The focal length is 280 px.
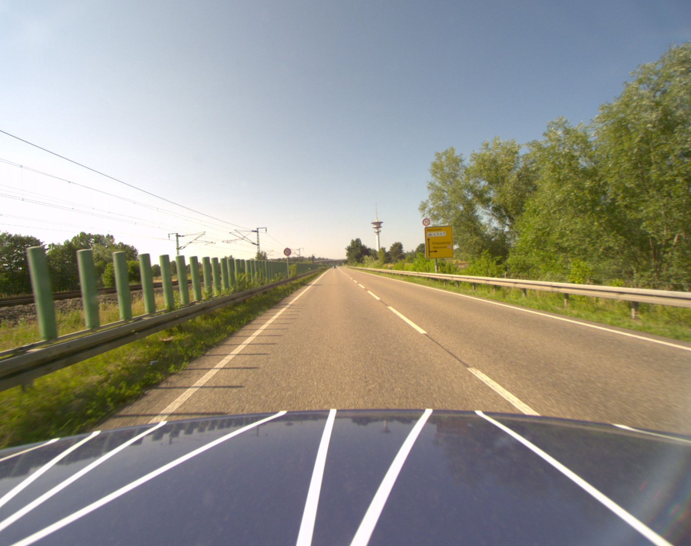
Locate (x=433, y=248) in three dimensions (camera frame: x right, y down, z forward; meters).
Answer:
(6.81, -1.90, 22.32)

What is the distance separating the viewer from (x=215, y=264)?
28.6 feet

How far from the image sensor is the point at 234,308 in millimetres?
10104

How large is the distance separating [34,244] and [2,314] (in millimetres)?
97672

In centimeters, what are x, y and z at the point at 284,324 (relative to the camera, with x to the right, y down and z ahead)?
(-176, 148, 804)

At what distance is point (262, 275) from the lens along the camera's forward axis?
46.1ft

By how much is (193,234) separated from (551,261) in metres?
46.3

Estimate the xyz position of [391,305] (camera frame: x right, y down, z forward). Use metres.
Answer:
(1.77, 1.26, 11.14)

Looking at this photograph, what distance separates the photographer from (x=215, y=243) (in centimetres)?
4620

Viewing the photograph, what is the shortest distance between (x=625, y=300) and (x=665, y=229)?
5.82 metres

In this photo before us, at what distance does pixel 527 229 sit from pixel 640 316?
489 inches

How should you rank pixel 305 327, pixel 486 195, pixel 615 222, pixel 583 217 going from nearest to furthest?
pixel 305 327, pixel 615 222, pixel 583 217, pixel 486 195

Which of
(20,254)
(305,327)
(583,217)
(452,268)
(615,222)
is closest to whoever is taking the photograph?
(305,327)

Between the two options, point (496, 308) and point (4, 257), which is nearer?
point (496, 308)

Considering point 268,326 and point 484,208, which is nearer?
point 268,326

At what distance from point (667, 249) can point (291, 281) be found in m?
20.3

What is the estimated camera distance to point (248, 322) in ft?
26.9

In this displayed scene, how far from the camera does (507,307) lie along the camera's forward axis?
984 cm

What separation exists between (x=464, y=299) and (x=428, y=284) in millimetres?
9650

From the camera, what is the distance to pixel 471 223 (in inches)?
896

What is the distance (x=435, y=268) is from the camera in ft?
82.5

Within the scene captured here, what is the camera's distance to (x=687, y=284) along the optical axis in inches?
481

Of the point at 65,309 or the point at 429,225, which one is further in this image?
the point at 429,225
